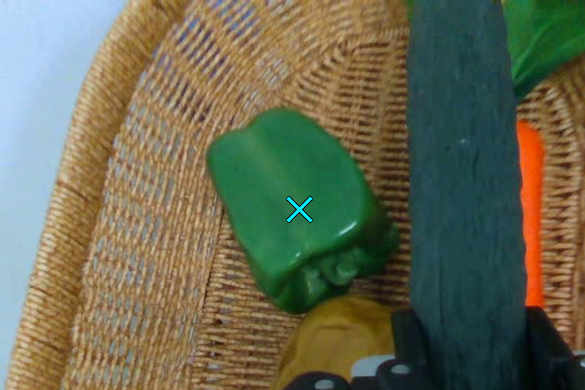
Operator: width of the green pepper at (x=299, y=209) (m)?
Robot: 0.057
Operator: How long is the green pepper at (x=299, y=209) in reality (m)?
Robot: 0.082
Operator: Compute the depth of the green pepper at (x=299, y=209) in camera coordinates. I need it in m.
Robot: 0.267
